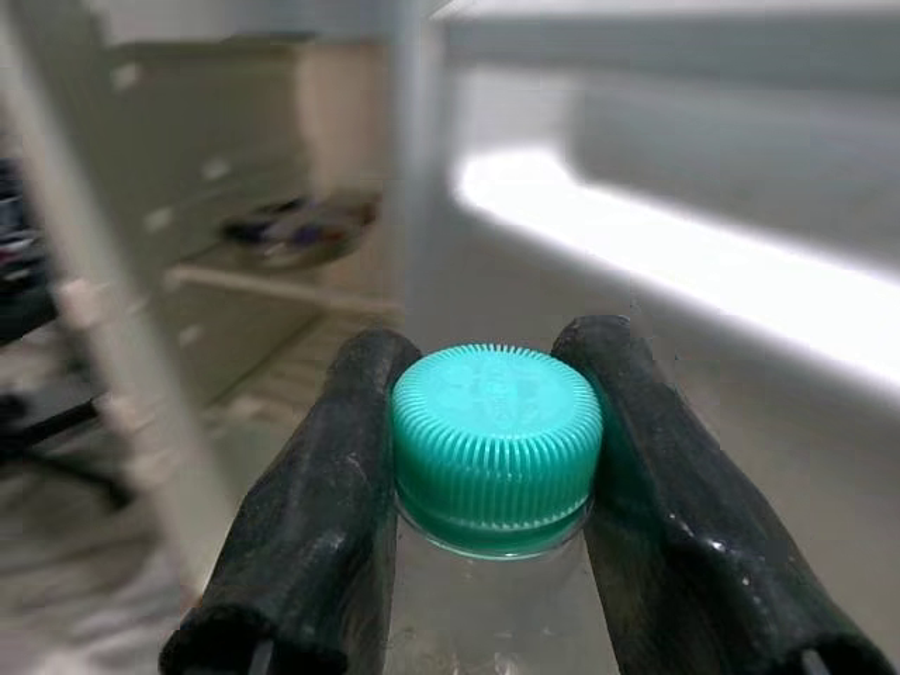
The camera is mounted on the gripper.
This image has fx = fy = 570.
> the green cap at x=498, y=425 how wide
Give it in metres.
0.026 metres
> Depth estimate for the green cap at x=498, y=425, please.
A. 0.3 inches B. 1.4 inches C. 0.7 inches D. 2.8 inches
D
